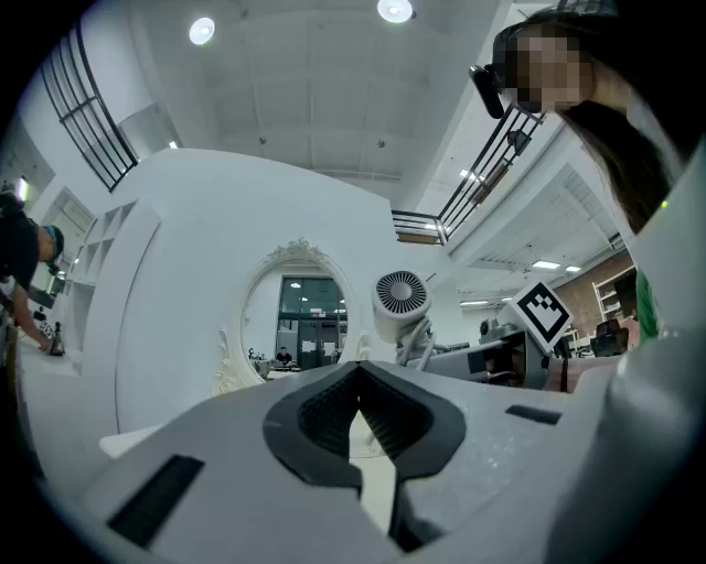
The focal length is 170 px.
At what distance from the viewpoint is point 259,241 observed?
0.77 meters

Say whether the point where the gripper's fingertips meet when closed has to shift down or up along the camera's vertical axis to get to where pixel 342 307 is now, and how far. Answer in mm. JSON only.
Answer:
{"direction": "down", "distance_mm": 69}

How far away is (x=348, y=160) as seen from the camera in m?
3.96

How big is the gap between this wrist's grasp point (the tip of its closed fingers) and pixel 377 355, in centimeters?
58.1

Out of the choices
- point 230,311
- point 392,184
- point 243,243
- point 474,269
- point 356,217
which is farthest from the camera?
point 392,184

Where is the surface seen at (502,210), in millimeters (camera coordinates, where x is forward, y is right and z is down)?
(1634, 1905, -913)

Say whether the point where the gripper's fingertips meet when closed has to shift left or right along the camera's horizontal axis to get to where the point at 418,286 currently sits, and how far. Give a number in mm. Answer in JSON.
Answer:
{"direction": "right", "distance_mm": 63}

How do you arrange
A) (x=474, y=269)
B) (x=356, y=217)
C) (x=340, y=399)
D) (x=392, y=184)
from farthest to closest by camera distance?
(x=392, y=184) > (x=474, y=269) > (x=356, y=217) > (x=340, y=399)

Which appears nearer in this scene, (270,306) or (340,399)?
(340,399)

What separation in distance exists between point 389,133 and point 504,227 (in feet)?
11.39

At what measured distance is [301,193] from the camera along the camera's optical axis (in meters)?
0.97

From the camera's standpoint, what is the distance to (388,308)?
17.1 cm

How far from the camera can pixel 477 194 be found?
2.40 m

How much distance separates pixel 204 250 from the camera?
2.307 ft

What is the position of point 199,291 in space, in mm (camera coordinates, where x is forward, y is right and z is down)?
(620, -737, 47)

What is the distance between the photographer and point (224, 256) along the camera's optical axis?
710 mm

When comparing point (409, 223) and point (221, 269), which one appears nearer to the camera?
point (221, 269)

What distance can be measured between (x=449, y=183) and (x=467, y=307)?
391.8 cm

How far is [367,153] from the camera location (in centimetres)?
377.0

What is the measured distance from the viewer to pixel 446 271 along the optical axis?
303.3 cm

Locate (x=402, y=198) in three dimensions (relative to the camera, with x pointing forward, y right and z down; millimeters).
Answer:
(4621, 1428, -2500)

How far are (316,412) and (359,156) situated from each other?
5.11 metres

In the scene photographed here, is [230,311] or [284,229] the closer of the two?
[230,311]

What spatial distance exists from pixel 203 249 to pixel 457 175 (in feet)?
19.09

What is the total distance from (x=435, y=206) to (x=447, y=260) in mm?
2698

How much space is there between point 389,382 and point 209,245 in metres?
1.06

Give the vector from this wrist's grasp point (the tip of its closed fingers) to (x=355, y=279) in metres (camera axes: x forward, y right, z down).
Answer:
(0.657, -0.003, -0.064)
